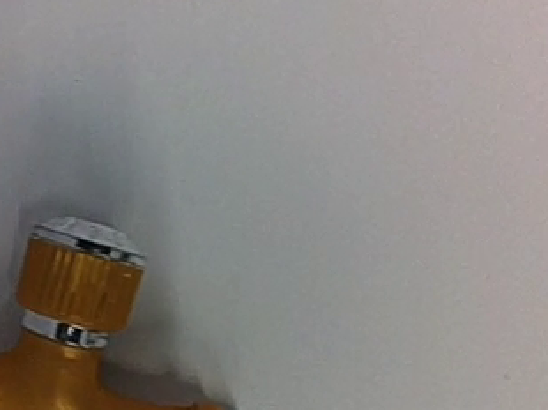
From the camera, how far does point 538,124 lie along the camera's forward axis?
29.4 centimetres

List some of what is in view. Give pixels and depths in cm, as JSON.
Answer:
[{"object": "orange-yellow faucet", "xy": [82, 363], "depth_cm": 17.7}]

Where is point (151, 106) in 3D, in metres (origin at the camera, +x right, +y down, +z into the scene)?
(-0.047, -0.038, 0.228)

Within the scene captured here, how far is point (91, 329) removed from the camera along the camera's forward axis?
17.6 cm

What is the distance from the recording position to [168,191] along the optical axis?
0.731 feet

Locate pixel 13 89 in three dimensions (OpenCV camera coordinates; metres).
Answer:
(-0.098, -0.046, 0.212)

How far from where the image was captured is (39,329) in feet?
0.563

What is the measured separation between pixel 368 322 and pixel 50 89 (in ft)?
0.508

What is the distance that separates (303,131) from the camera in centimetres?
24.7

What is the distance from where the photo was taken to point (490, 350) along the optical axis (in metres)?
0.254

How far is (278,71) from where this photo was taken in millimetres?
250

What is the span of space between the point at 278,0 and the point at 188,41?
0.048m

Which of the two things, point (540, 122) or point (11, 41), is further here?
point (540, 122)

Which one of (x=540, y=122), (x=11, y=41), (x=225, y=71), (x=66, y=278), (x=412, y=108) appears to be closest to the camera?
(x=66, y=278)

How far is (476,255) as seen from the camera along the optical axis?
0.262m

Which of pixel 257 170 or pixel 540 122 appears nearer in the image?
pixel 257 170

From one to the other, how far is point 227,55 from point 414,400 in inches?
6.36

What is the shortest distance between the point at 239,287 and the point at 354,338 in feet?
0.168
